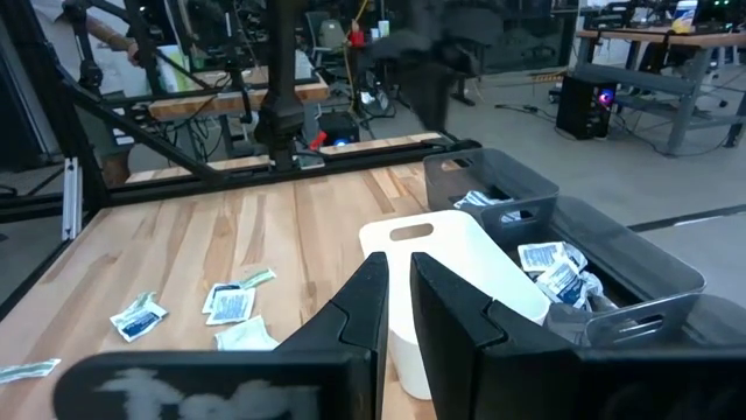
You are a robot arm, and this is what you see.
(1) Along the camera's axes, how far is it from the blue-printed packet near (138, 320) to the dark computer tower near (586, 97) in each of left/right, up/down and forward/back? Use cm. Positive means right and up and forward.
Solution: [197.8, 101.7, 252.0]
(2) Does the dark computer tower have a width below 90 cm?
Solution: Yes
